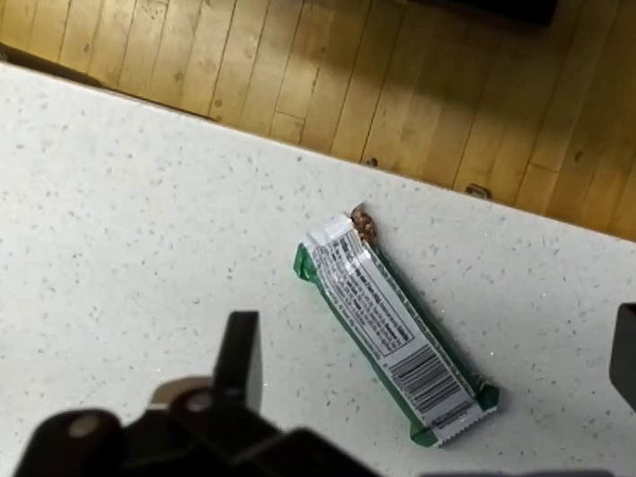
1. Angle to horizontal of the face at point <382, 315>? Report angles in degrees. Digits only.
1
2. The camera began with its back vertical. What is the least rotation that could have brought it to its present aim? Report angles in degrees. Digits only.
81
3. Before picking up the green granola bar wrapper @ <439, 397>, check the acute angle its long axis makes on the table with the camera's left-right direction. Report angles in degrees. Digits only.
54
